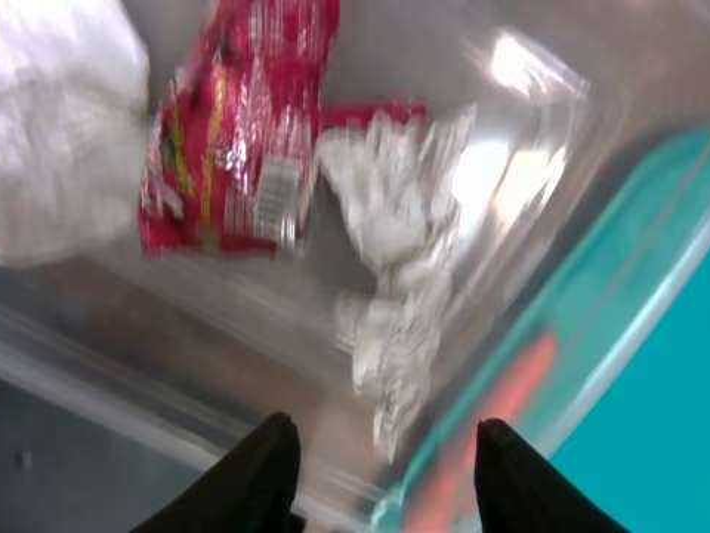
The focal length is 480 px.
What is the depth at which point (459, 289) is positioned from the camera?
0.229 m

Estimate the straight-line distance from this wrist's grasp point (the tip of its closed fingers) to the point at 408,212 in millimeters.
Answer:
122

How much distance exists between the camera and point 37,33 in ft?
0.615

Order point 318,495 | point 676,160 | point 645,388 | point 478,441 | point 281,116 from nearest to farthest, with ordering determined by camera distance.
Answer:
point 478,441
point 281,116
point 676,160
point 645,388
point 318,495

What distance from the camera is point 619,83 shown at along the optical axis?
204 mm

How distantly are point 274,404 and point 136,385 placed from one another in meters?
0.069

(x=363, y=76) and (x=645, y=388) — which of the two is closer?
(x=363, y=76)

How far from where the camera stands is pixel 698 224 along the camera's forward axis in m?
0.217

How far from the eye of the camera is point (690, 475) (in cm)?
25.1

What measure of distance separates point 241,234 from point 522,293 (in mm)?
132

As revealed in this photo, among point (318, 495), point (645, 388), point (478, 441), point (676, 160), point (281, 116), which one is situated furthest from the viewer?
point (318, 495)

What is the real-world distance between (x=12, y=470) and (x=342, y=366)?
0.183m

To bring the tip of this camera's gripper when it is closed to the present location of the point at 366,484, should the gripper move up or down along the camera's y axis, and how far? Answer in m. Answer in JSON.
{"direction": "down", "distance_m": 0.085}

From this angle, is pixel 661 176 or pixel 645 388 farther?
pixel 645 388

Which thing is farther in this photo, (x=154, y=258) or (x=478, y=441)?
(x=154, y=258)

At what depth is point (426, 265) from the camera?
0.695 ft

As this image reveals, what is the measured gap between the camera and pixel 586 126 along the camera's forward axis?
0.208 meters

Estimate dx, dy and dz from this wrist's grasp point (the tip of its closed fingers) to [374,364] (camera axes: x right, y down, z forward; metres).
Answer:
(0.004, 0.012, 0.128)

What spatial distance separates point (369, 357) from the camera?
22.0 cm

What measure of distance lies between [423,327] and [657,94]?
0.149m

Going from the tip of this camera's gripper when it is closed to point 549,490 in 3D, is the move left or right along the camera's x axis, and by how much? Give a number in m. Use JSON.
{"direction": "right", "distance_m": 0.020}

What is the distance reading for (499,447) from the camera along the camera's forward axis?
3.00 inches

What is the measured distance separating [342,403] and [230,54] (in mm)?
169

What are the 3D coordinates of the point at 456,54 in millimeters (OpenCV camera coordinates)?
(44, -91, 204)

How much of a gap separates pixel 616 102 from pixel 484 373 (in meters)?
0.139

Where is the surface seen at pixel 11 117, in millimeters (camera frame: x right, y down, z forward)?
(-111, -48, 163)

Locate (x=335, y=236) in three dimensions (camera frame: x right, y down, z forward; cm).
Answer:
(-0.9, -1.4, 22.5)
